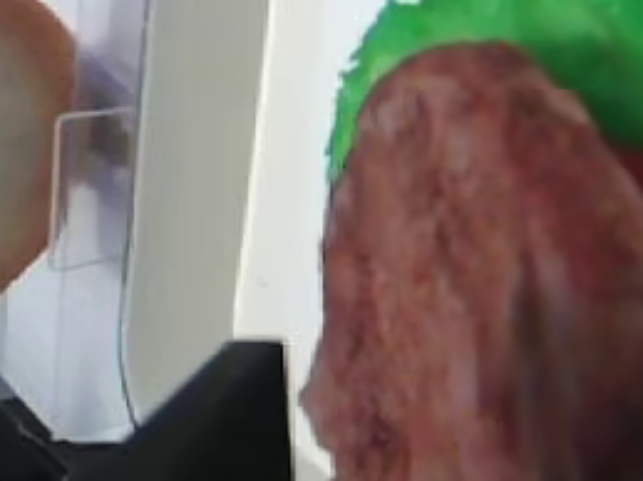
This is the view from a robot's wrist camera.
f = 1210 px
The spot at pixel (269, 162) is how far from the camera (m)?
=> 0.284 m, roughly.
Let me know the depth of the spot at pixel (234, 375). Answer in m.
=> 0.111 m.
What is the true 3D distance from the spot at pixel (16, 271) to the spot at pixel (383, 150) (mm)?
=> Around 208 mm.
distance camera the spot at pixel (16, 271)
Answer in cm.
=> Somewhere near 33.8 cm.
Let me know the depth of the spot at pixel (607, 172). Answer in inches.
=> About 5.1 in.
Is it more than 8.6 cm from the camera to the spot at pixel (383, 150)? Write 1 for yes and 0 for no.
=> 1
